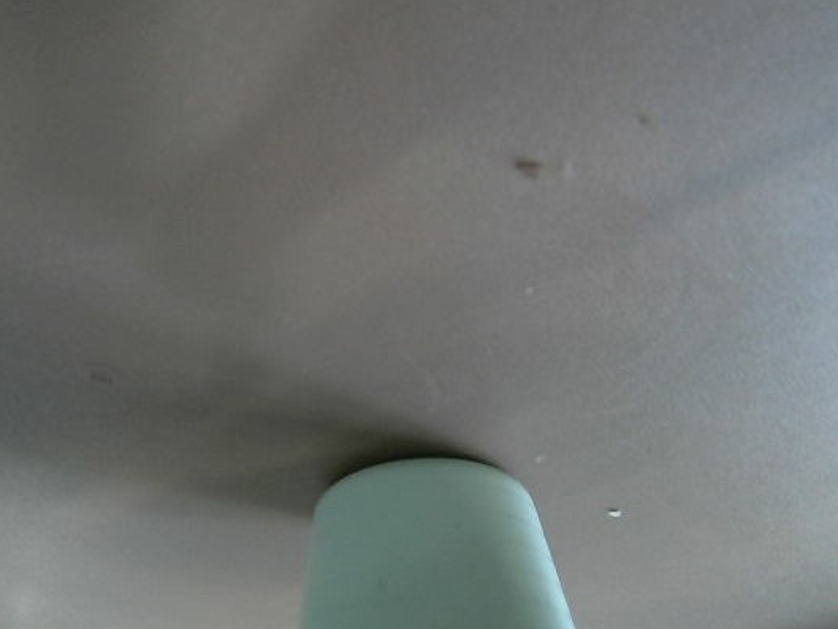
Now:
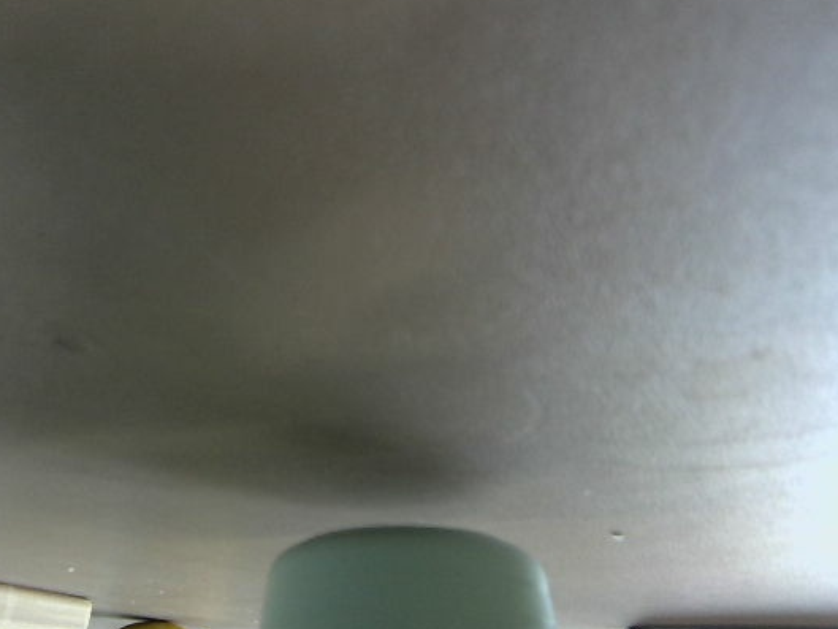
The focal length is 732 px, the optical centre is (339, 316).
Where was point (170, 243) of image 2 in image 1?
[125, 284]
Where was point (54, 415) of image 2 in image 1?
[116, 450]
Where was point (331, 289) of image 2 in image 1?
[230, 297]
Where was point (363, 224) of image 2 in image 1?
[219, 246]
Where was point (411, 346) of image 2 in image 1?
[305, 333]
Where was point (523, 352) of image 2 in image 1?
[378, 322]
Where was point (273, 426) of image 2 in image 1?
[262, 431]
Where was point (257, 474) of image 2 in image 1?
[280, 489]
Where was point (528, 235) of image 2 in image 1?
[312, 232]
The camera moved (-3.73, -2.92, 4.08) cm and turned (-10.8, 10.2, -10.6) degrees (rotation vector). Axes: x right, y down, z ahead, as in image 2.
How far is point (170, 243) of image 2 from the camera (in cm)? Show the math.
Match in image 1: (125, 284)
Lens distortion: small
Corrected for the turn = (125, 284) rotated by (10.8, -10.2, 10.6) degrees = (-11, 79)
Disparity in x = -11 - 170 = -181 px
Pixels from centre = -11 - 339 = -350 px
Depth = (focal length × move right - pixels from centre × move ahead) / disparity = (732 × (-3.73) - (-350) × 4.08) / (-181) = (-2730.36 - (-1428)) / (-181) = -1302.36 / (-181) = 7.2 cm
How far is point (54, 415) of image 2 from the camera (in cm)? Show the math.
Match in image 1: (116, 450)
Lens distortion: small
Corrected for the turn = (116, 450) rotated by (10.8, -10.2, 10.6) degrees = (-42, 257)
Disparity in y = 257 - 415 = -158 px
Pixels from centre = 257 - 316 = -59 px
Depth = (focal length × move down - pixels from centre × move ahead) / disparity = (732 × (-2.92) - (-59) × 4.08) / (-158) = (-2137.44 - (-240.72)) / (-158) = -1896.72 / (-158) = 12.0 cm
